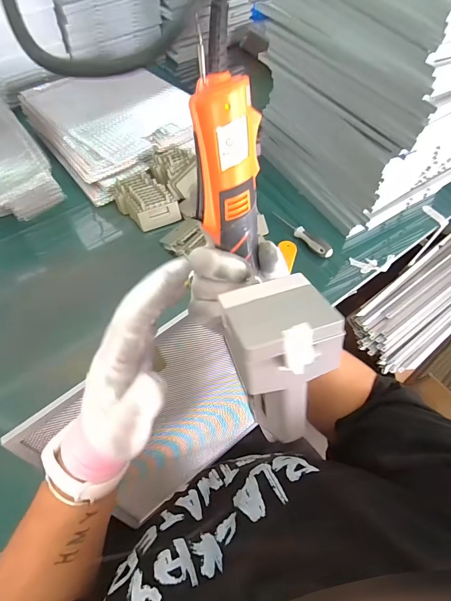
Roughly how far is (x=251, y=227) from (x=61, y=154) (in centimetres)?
66.5

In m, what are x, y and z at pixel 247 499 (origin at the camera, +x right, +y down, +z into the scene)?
(0.019, 0.173, 0.298)

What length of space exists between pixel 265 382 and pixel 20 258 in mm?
712

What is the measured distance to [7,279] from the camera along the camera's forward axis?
28.85 inches

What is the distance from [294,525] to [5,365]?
72.9 centimetres

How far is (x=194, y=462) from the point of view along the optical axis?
1.950 feet

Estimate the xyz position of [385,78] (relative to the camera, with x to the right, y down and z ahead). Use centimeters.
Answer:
(21.8, -30.2, 46.7)

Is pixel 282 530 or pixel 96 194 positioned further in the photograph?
pixel 96 194

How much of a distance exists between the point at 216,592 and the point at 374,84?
2.002 feet

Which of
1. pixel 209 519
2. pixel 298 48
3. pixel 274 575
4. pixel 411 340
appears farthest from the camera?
pixel 411 340

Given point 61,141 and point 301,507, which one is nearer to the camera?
point 301,507

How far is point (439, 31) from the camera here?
1.256 ft

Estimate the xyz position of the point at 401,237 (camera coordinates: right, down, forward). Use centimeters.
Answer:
(42.7, -15.3, 82.9)

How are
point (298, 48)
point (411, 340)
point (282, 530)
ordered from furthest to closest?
point (411, 340), point (298, 48), point (282, 530)

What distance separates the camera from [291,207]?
0.850m

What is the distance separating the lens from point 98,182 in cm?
71.0

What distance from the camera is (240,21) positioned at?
105.0 cm

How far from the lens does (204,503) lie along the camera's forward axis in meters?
0.332

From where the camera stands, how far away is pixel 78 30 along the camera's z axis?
2.773 feet

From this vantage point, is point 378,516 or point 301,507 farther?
point 301,507

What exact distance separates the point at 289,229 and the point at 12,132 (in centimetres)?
55.0

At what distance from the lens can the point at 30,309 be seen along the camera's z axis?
2.511 ft

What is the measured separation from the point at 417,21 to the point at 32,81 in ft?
2.899
